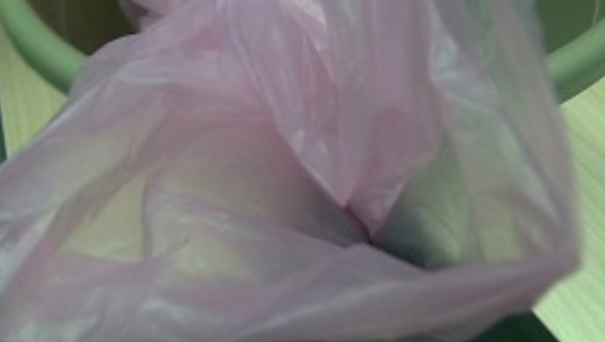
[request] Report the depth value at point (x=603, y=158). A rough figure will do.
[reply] 0.33m
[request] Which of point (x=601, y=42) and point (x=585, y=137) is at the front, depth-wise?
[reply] Point (x=601, y=42)
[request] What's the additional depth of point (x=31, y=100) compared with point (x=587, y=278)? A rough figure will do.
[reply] 0.10m
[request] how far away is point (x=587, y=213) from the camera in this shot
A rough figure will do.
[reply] 0.31m
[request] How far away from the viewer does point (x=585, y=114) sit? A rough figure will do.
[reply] 0.35m
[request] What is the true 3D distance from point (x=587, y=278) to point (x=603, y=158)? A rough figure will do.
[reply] 0.09m
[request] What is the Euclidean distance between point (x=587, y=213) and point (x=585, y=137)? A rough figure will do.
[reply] 0.06m
